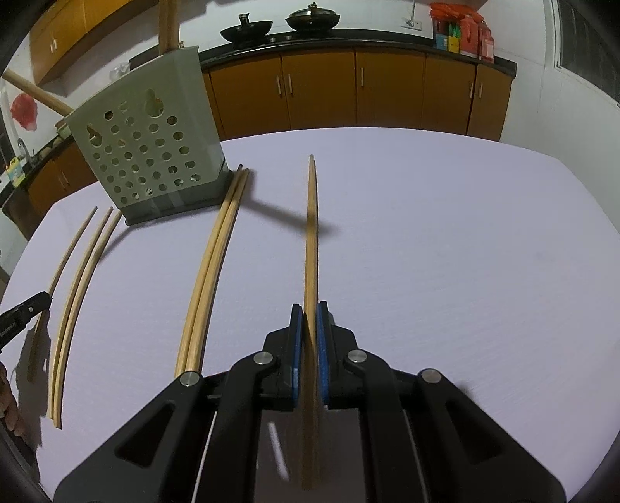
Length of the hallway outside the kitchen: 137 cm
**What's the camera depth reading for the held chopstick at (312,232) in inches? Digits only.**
6.9

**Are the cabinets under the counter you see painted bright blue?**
No, they're brown.

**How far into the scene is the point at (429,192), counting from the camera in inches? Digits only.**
7.8

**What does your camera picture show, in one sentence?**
It shows a black gripper holding a wooden chopstick above a pale table with other chopsticks and a perforated holder, in front of a kitchen counter.

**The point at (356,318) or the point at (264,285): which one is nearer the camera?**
point at (356,318)

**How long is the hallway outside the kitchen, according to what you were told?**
The hallway outside the kitchen is 137 cm long.

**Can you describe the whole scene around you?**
A black gripper is holding a wooden chopstick upright in view over a pale table, with more chopsticks lying to the left. A grey-green perforated holder stands near the table's far left edge, and another black gripper reaches in from the left side. Behind the table is a kitchen with brown cabinets, a dark countertop and two dark pans.

